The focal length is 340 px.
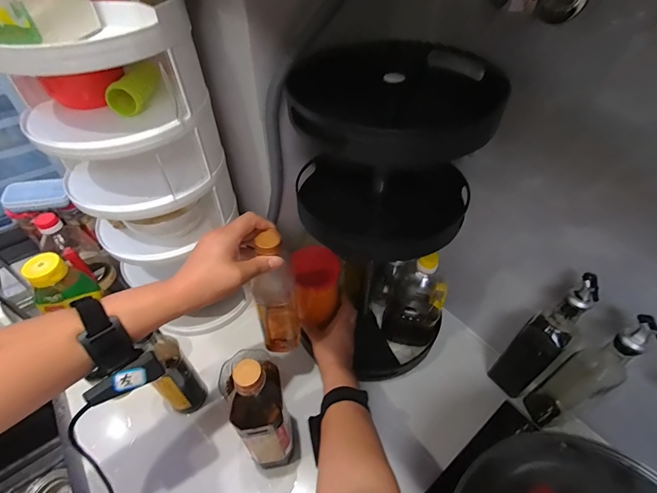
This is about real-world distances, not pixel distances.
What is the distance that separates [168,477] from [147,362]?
31.4cm

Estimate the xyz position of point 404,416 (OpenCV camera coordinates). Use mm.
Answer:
(137, 308, 618)

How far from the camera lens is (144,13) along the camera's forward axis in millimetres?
376

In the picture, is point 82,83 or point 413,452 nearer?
point 82,83

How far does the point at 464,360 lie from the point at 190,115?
638 mm

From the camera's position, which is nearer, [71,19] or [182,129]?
[71,19]

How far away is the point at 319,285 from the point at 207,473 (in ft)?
1.136

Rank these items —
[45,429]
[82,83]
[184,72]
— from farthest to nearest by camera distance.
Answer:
[45,429] > [82,83] > [184,72]

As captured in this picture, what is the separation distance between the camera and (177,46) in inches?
15.70

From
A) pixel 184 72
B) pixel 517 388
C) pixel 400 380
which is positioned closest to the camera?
pixel 184 72

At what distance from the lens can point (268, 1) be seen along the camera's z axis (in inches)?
16.36

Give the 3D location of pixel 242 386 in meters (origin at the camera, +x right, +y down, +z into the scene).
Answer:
(-0.097, 0.157, 0.383)

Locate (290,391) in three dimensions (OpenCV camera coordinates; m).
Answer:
(-0.071, 0.269, 0.637)

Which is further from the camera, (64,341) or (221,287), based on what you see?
(221,287)

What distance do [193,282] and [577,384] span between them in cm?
61.0

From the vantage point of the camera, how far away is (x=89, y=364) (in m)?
0.323

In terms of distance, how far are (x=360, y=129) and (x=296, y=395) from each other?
1.651ft

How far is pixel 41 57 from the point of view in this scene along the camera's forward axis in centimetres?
33.5

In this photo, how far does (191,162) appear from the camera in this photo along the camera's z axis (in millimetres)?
510

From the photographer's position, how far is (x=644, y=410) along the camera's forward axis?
553 mm

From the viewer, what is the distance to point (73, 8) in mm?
350

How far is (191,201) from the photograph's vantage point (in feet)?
1.662

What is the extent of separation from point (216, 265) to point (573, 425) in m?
0.633
